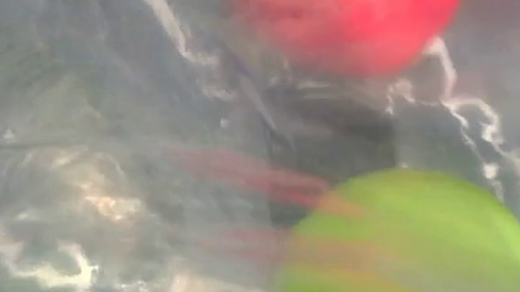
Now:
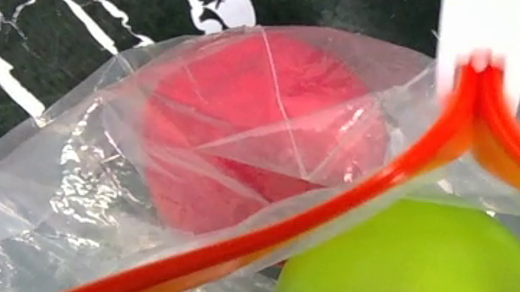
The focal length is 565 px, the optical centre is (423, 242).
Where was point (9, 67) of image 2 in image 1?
out of view
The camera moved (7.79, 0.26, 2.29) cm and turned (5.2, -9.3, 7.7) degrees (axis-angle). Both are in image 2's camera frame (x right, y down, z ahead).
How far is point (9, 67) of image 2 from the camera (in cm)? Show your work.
Same point in image 1: out of view, so can't triangulate
Depth by eye ≈ 19.6 cm
